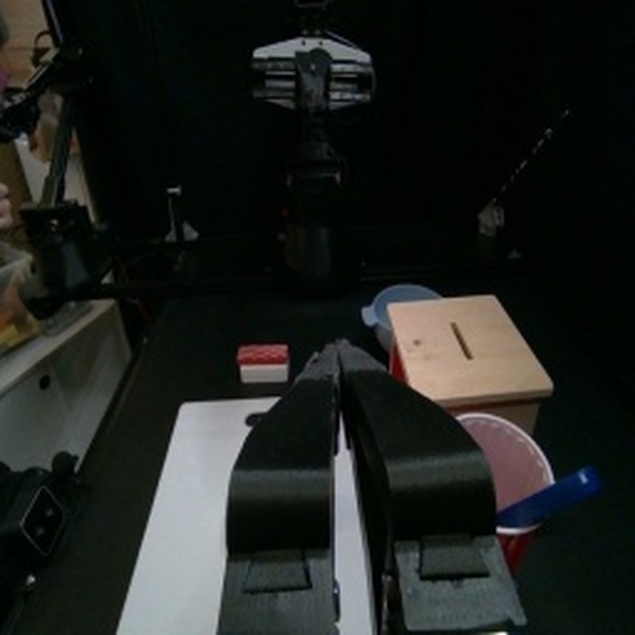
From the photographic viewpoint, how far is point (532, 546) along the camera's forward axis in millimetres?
397

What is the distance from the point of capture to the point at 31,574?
38.3cm

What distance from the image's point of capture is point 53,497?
0.421 meters

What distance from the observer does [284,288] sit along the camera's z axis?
29.26 inches

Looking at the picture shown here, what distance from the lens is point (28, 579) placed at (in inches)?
14.95

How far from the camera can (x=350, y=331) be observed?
659 mm

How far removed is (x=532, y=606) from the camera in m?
0.356

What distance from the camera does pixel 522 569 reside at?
37.9cm
